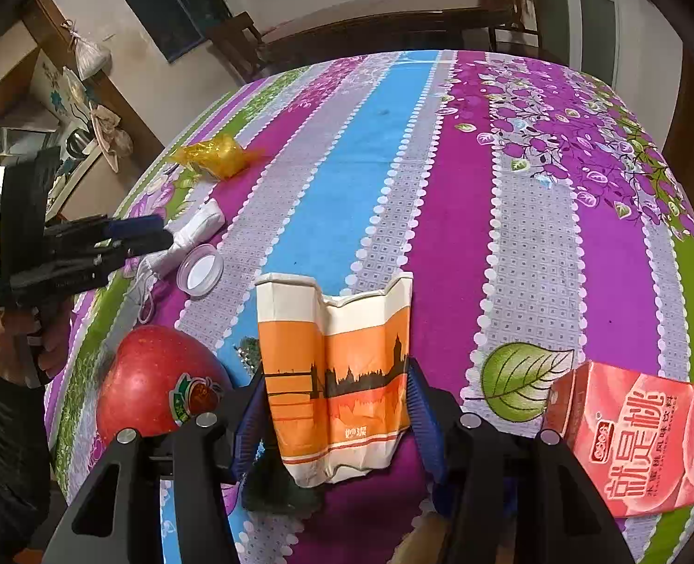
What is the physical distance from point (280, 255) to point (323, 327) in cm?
8.2

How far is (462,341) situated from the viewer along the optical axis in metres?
0.12

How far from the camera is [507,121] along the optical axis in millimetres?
192

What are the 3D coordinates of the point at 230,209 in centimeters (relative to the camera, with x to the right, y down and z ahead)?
(-10.3, -6.5, 23.2)

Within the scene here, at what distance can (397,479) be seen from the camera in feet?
0.33

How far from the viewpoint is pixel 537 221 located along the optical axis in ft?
0.46

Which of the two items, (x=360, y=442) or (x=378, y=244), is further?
(x=378, y=244)

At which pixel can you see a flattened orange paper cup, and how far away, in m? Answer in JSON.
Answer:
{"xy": [335, 384], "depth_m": 0.113}

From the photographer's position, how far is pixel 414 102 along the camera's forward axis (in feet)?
0.79

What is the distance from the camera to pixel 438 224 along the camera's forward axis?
16.0 centimetres

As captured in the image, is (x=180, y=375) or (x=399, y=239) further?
(x=399, y=239)

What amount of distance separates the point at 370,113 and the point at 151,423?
29.3cm

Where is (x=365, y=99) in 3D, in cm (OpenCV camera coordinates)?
(2.1, -20.0, 26.7)

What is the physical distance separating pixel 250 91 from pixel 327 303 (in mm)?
509

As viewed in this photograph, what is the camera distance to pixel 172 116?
3.494ft

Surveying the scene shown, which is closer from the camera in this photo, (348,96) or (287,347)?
(287,347)

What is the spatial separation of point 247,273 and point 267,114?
0.26 m

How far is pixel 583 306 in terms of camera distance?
0.11 meters
